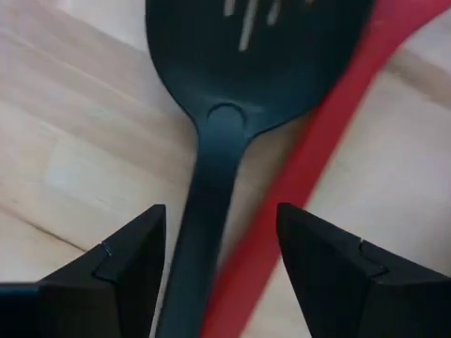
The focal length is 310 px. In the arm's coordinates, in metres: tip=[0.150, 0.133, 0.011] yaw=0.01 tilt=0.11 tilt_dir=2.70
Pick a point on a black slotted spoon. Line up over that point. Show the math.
Black slotted spoon: pixel (224, 141)
Spot straight below the gripper: (228, 208)
Error right in the picture: about -0.003 m
Error up in the picture: about 0.025 m
Picture right, in the arm's axes = (cos(yaw), sin(yaw)) = (cos(0.01), sin(0.01)) = (1.000, 0.010)
Picture up, in the arm's axes = (-sin(yaw), cos(yaw)) = (-0.010, 1.000)
Move = error right * picture right + error up * picture up = -0.003 * (1.000, 0.010) + 0.025 * (-0.010, 1.000) = (-0.003, 0.025) m
Target = tip + move = (0.150, 0.133) + (-0.003, 0.025) = (0.147, 0.158) m
Distance to move = sqrt((-0.003)^2 + 0.025^2) = 0.025 m
Already lined up (within 0.02 m)? 0.025 >= 0.02, so no
